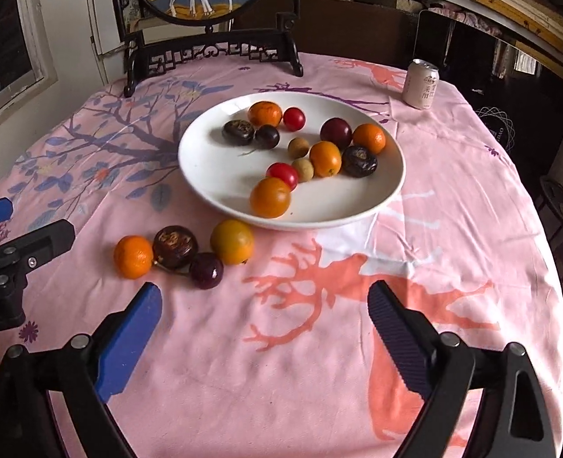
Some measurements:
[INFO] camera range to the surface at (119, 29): 15 inches
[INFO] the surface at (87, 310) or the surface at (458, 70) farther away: the surface at (458, 70)
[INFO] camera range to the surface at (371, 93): 18 inches
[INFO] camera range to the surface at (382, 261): 9 inches
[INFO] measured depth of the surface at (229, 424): 6 inches
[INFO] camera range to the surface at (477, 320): 7 inches
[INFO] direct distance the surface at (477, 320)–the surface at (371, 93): 17 inches
